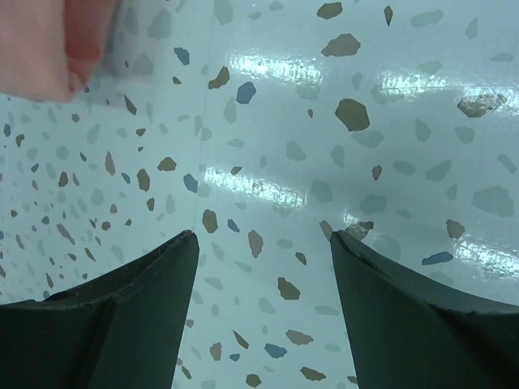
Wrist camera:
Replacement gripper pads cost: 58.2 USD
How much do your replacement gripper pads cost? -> The replacement gripper pads cost 58.2 USD.
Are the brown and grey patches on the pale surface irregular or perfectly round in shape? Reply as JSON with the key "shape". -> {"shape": "irregular"}
Is the spot at (x=49, y=44) within a radius of 30 centimetres around the gripper fingertips? (yes/no) -> yes
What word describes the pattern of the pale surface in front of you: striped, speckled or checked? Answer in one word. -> Speckled
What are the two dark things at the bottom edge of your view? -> Gripper fingers
